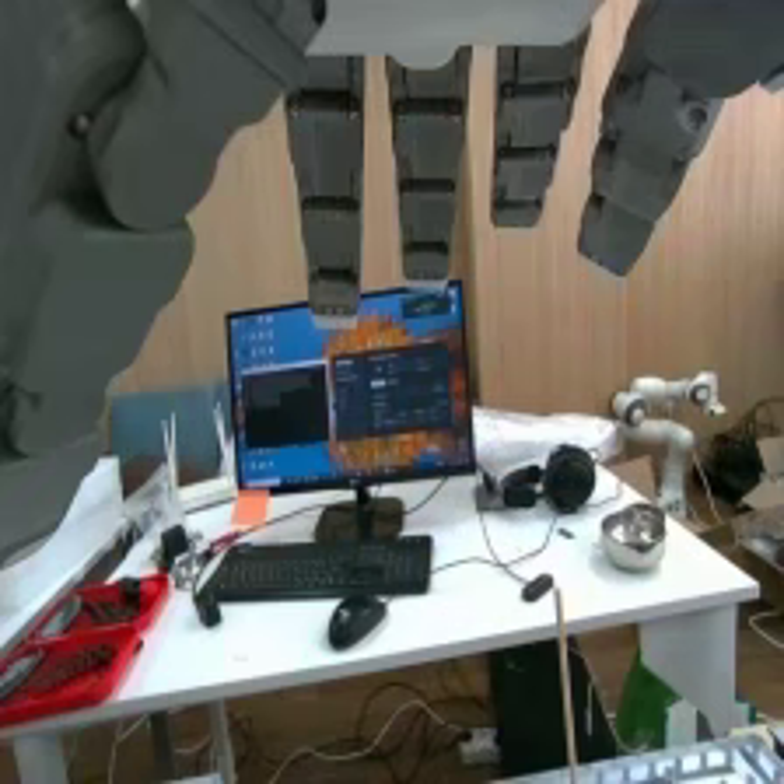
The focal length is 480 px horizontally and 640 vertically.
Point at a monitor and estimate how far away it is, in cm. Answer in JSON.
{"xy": [386, 397], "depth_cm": 107.5}
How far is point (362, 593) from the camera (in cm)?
86.6
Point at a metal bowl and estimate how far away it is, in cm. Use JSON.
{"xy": [631, 537], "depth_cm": 83.5}
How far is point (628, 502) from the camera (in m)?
1.054
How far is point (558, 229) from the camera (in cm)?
263.0
